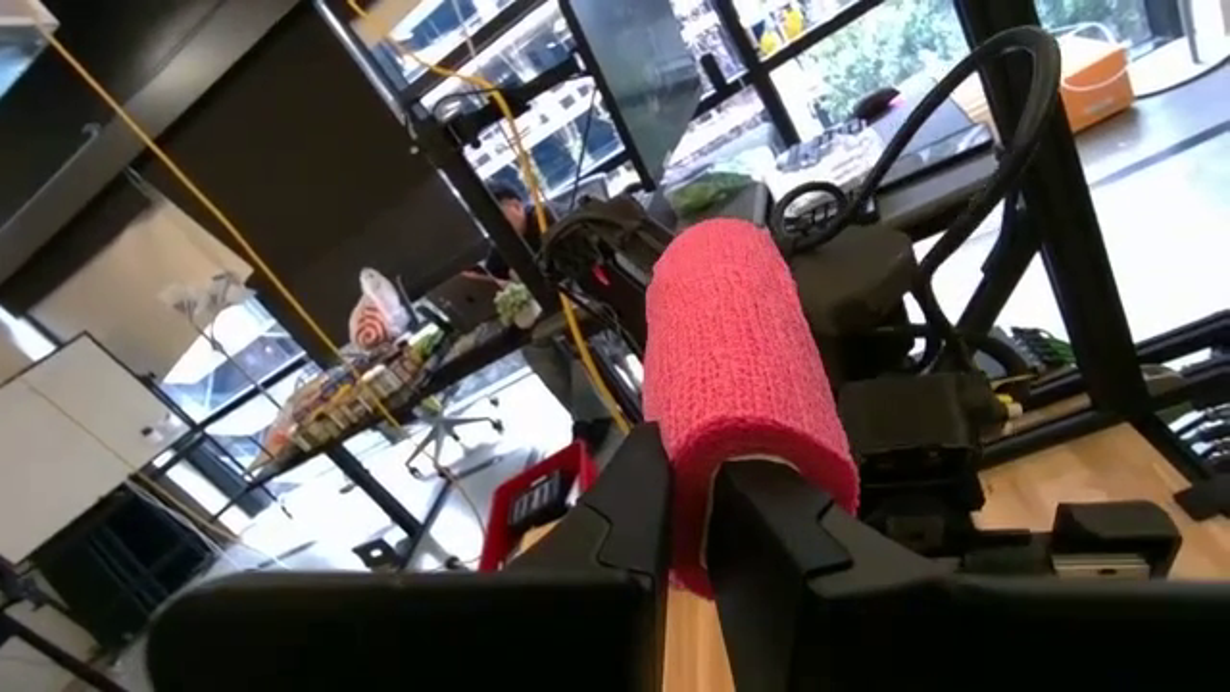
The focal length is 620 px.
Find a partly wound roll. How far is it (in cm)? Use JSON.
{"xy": [740, 404], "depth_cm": 9.1}
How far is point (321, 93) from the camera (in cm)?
314.2
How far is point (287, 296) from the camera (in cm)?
362.0
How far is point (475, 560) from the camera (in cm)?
267.3
